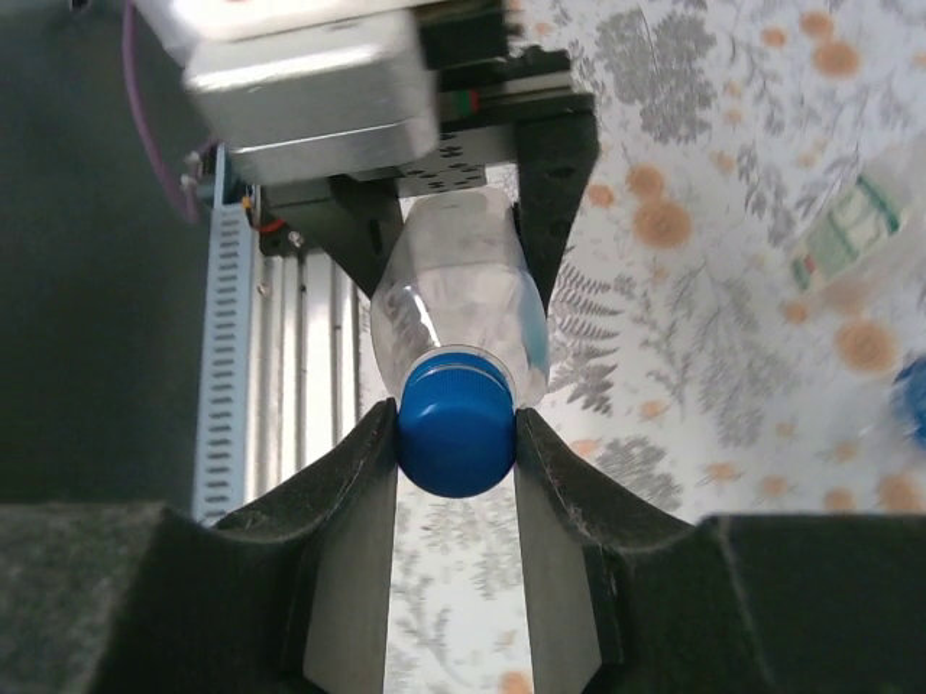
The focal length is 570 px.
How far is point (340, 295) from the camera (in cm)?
48.0
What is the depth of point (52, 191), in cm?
54.9
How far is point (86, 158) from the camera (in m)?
0.557
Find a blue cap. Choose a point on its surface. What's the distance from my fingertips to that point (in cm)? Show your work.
Where the fingertips would meet: at (459, 418), depth ≈ 14.9 cm
Blue cap: at (457, 404), depth ≈ 13.2 cm
Ahead = object depth − fingertip depth = 13.2 − 14.9 = -1.7 cm
Right of the fingertips ≈ 0.0 cm
Down from the fingertips ≈ -0.5 cm
Distance = √(ahead² + right² + down²) = √((-1.7)² + 0.0² + (-0.5)²) = 1.8 cm
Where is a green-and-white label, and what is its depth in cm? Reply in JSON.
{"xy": [863, 217], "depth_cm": 33.9}
